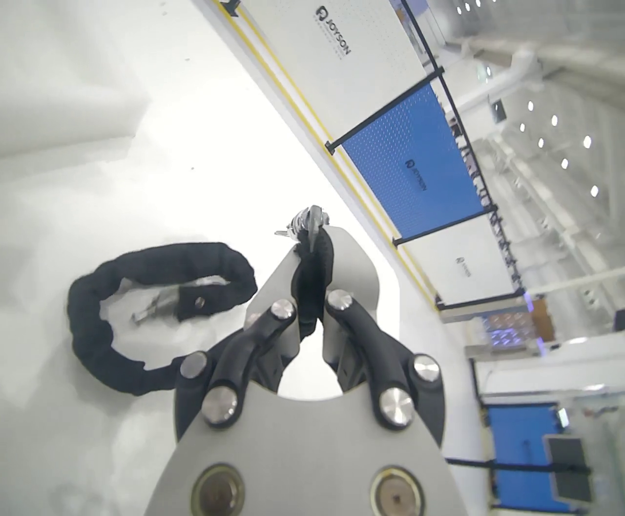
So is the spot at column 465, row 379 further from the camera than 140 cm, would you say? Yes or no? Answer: yes
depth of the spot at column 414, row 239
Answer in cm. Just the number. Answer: 286.8
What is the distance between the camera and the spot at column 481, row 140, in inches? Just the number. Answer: 146.2
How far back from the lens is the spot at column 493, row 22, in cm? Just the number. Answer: 305.0
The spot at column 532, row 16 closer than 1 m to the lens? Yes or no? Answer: no
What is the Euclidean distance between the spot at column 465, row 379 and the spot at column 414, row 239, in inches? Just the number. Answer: 92.1
